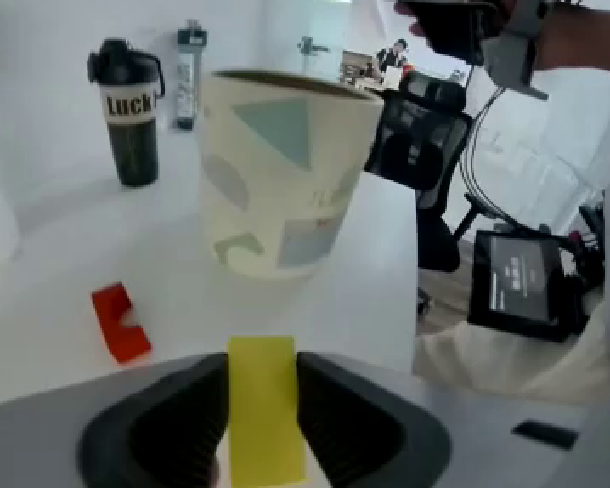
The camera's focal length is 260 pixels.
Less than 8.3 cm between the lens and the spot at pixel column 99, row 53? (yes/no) no
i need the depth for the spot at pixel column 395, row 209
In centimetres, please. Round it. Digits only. 47
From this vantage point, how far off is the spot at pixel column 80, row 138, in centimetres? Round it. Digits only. 34
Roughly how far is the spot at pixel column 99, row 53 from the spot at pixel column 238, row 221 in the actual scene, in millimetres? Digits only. 290
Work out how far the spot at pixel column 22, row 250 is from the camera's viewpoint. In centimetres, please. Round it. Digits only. 20
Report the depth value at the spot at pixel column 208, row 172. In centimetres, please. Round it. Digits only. 22
